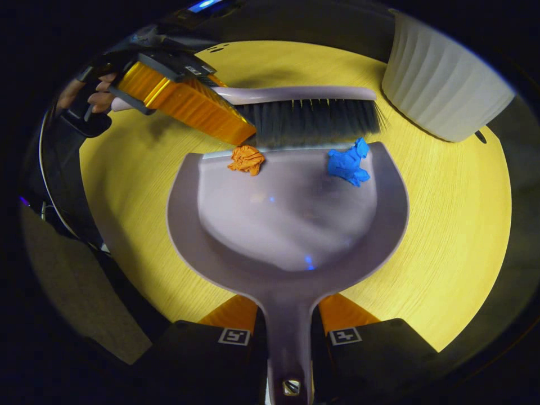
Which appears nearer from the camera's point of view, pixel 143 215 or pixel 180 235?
pixel 180 235

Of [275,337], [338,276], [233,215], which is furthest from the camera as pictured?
[233,215]

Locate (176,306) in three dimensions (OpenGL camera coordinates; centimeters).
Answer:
(-12.6, -15.1, -17.4)

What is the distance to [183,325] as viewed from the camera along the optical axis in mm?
65

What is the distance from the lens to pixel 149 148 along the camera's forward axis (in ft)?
0.86

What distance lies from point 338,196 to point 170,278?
23.1 centimetres

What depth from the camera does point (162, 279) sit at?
0.614ft

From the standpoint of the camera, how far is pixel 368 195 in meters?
0.16

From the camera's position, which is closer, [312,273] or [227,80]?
[312,273]

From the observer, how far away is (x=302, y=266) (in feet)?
0.51

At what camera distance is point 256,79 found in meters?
0.27

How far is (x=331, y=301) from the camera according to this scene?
0.325 ft

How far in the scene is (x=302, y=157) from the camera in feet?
0.60

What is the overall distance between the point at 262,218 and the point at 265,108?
0.399ft

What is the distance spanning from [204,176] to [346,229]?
16.6 centimetres

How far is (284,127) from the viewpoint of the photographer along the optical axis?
15.9 centimetres

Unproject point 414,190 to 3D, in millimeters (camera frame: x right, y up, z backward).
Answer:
(171, 18, -164)

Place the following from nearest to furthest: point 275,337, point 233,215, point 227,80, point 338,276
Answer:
point 275,337 < point 338,276 < point 233,215 < point 227,80

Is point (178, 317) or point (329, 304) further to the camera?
point (178, 317)

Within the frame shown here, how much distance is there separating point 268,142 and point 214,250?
12.9 centimetres

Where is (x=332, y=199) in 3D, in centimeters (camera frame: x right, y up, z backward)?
(6.1, 0.3, -17.1)

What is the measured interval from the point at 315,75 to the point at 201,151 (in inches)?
10.28

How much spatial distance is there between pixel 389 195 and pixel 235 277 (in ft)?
0.52
